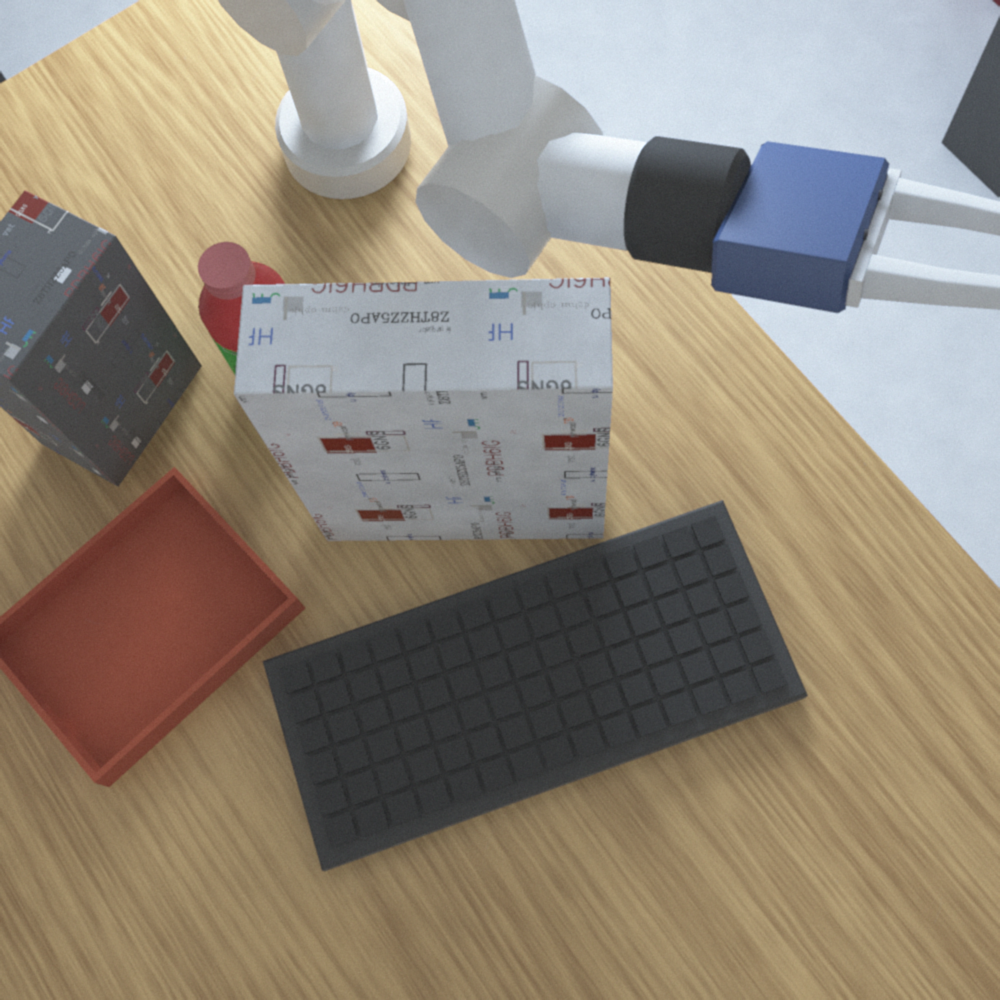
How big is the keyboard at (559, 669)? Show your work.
True span ~ 29.9 cm
Endpoints: (292, 766), (764, 596)
Span in the image = sqrt((764 - 292)**2 + (766 - 596)**2) = 502 px
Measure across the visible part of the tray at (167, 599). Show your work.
True span ~ 15.9 cm
Endpoints: (40, 715), (238, 535)
Span in the image = sqrt((238 - 40)**2 + (715 - 535)**2) = 268 px
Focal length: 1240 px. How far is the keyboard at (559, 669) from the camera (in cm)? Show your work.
Depth = focal length * true span / span in the image = 1240 * 29.9 / 502 = 73.9 cm
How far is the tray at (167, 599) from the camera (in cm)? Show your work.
Depth = focal length * true span / span in the image = 1240 * 15.9 / 268 = 73.6 cm
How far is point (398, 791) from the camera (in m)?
0.726
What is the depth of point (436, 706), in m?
0.738
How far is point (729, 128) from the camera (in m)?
1.980
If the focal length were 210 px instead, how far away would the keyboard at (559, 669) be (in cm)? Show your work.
Depth = focal length * true span / span in the image = 210 * 29.9 / 502 = 12.5 cm
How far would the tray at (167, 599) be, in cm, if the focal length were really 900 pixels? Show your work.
Depth = focal length * true span / span in the image = 900 * 15.9 / 268 = 53.4 cm
